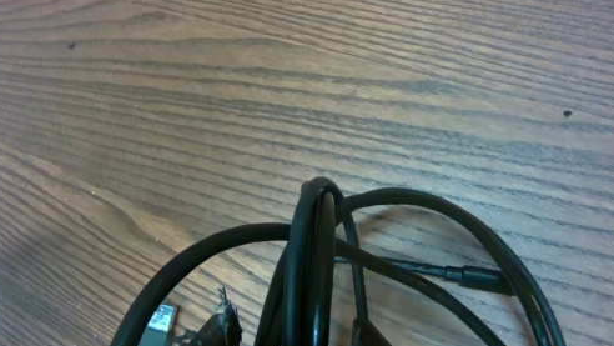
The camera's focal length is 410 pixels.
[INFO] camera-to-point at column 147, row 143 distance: 0.239 meters.
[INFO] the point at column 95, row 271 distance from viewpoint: 0.224 meters.
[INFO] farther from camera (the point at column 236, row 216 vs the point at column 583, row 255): The point at column 236, row 216.
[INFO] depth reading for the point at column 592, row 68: 0.192 meters.
